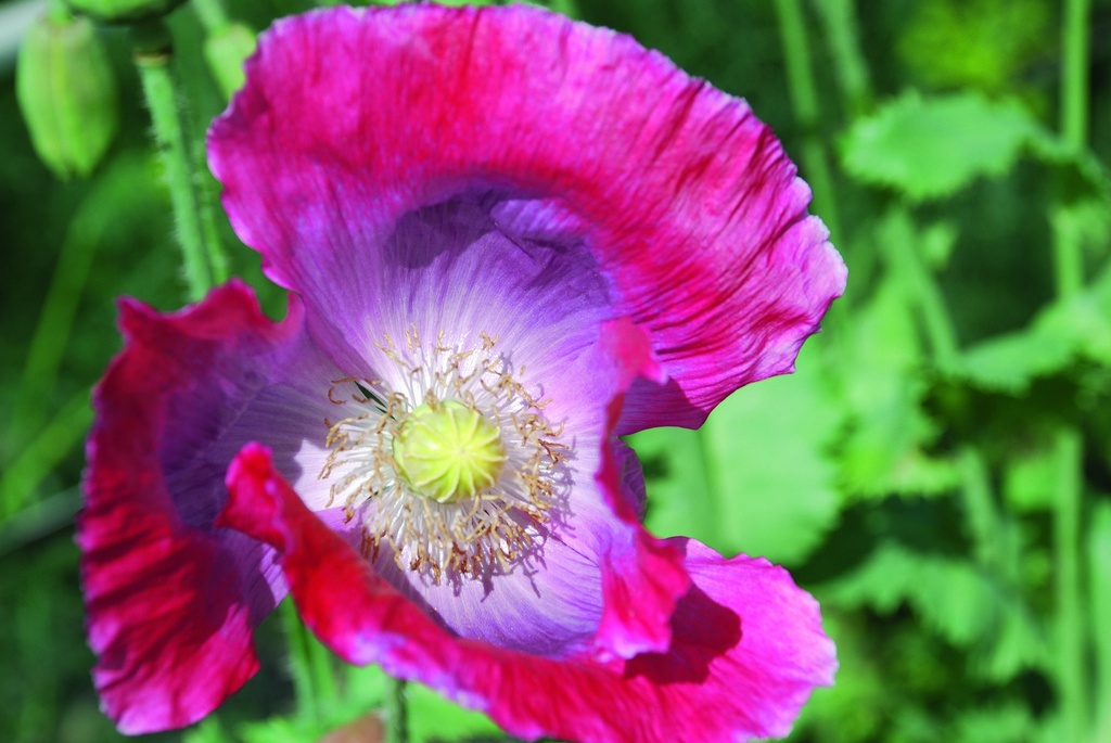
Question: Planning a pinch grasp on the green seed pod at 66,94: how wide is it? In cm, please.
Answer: 1.4

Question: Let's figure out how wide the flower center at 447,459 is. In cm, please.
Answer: 3.2

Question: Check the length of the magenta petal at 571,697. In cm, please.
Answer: 7.8

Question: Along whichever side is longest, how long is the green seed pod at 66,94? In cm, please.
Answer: 2.3

